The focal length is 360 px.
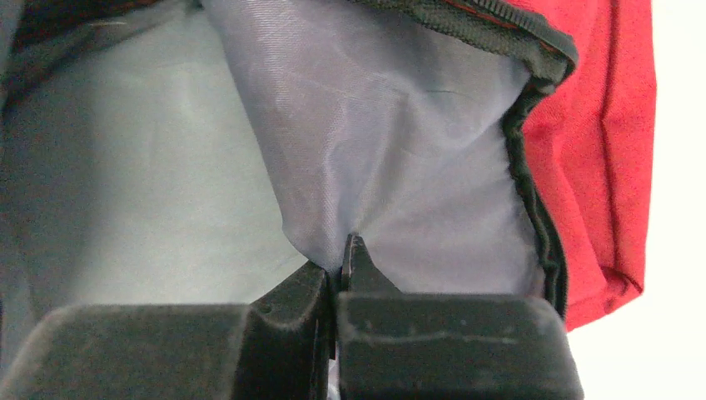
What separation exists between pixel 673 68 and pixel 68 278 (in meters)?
0.51

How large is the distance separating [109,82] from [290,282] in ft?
0.49

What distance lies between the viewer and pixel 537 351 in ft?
0.10

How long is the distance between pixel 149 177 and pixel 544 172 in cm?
24.5

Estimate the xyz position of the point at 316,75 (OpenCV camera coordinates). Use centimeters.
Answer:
(-1.7, -4.8, 14.0)

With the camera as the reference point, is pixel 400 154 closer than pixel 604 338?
Yes

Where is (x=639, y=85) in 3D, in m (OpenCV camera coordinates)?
(0.202, -0.081, 0.258)

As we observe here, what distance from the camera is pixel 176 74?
0.18 m

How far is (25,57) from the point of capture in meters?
0.15

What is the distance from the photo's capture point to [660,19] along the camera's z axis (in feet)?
1.06

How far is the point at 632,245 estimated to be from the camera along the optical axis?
10.53 inches

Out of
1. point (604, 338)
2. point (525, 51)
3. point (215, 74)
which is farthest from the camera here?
point (604, 338)

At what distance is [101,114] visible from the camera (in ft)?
0.57

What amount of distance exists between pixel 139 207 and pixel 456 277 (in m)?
0.17

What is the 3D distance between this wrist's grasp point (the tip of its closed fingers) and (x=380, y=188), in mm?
28

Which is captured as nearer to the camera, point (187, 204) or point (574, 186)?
point (187, 204)

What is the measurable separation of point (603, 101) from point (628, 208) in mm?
82

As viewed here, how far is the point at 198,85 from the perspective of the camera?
17.8 cm

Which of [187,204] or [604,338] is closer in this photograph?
[187,204]

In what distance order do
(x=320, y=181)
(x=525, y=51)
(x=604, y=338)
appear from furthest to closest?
(x=604, y=338)
(x=525, y=51)
(x=320, y=181)

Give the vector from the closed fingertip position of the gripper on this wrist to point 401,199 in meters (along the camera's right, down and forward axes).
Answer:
(0.025, -0.018, 0.016)

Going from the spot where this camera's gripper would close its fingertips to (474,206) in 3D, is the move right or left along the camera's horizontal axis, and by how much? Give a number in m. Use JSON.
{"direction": "right", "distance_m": 0.070}

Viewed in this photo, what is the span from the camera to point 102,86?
17.2cm

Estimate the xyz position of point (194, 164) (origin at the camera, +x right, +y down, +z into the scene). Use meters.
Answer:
(-0.084, -0.017, 0.182)

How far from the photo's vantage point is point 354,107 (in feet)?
0.48

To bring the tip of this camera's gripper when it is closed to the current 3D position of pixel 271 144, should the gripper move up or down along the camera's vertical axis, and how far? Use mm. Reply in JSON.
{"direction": "up", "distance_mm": 38}

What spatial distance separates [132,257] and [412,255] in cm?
14.2
